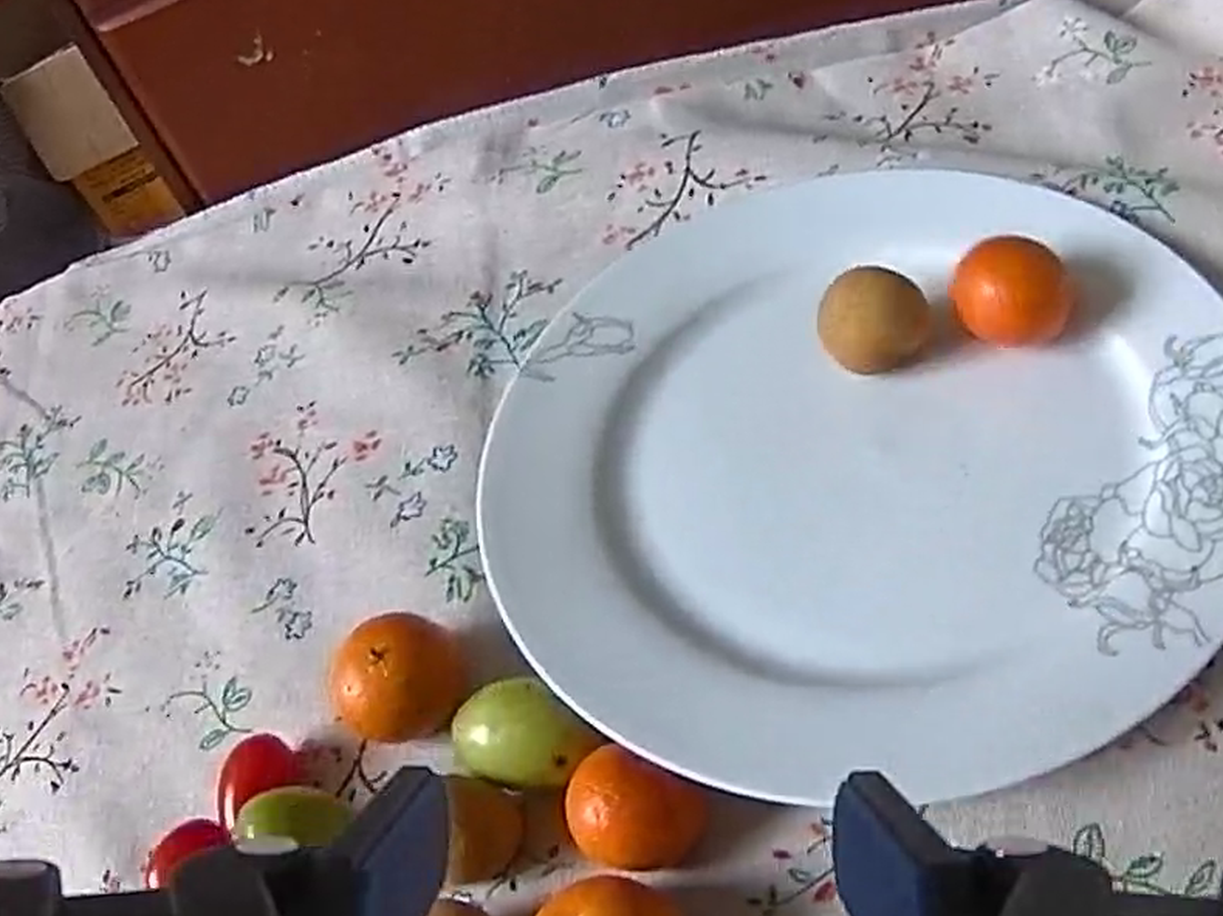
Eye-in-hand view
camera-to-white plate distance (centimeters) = 26.9
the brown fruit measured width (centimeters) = 3.1
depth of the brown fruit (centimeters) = 29.2
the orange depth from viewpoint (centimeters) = 28.0
